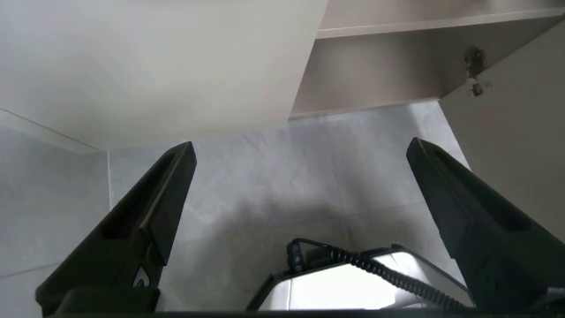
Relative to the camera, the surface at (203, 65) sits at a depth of 338 mm.
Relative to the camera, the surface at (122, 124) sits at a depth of 463 mm.
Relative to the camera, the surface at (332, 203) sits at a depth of 730 mm.
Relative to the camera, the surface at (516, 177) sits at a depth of 550 mm.
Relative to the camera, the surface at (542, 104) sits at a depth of 463 mm.
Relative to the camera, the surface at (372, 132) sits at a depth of 773 mm.
